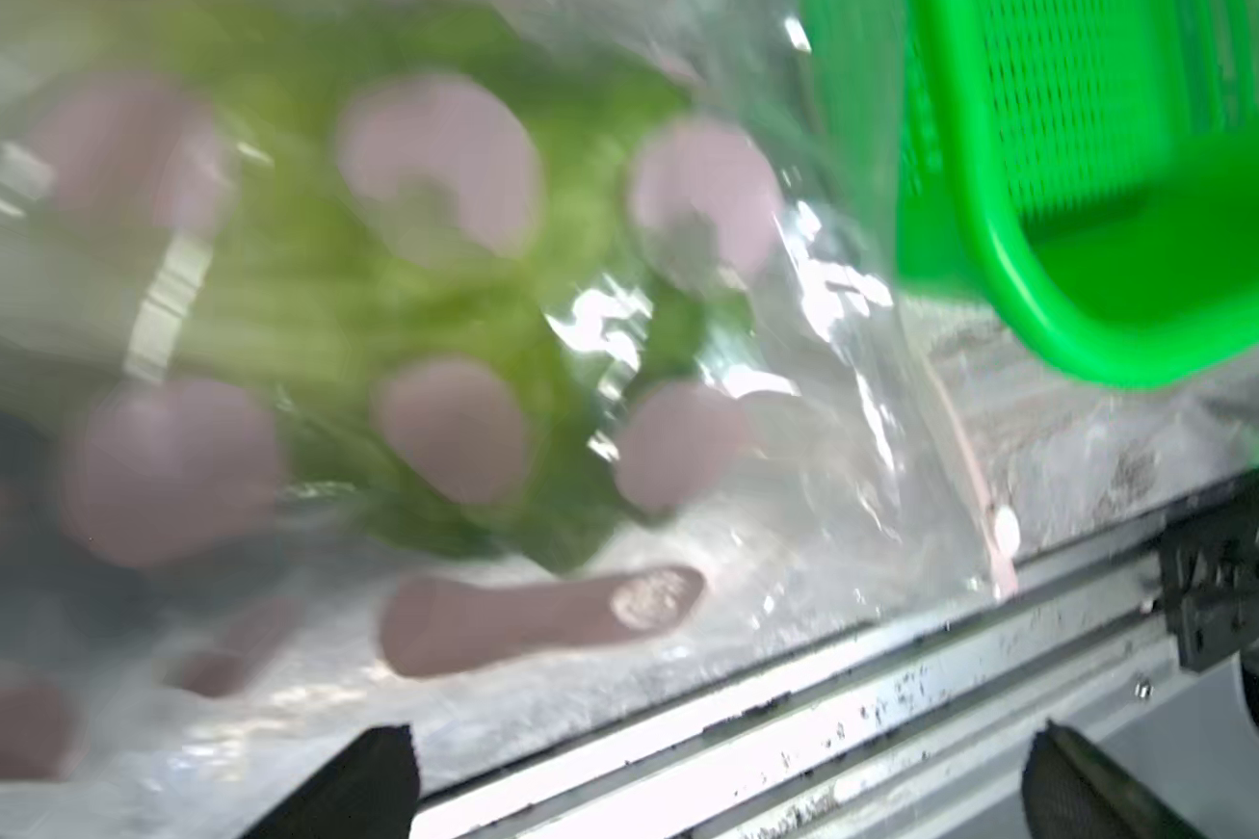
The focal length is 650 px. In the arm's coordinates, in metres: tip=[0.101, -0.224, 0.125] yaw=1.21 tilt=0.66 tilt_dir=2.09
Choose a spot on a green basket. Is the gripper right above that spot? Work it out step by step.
Green basket: at (1183, 63)
Where the gripper would land: (596, 626)
Offset right in the picture ≈ 0.302 m
Offset up in the picture ≈ 0.211 m
Picture right, in the arm's axes = (cos(yaw), sin(yaw)) = (cos(1.21), sin(1.21)) = (0.353, 0.936)
Picture up, in the arm's axes = (-sin(yaw), cos(yaw)) = (-0.936, 0.353)
Move = offset right · picture right + offset up · picture up = 0.302 · (0.353, 0.936) + 0.211 · (-0.936, 0.353) = (-0.091, 0.357) m
Goal = tip + move = (0.101, -0.224) + (-0.091, 0.357) = (0.010, 0.133) m
Distance to move = √((-0.091)² + 0.357²) = 0.368 m
Lined up (within 0.02 m)? 0.368 ≥ 0.02, so no
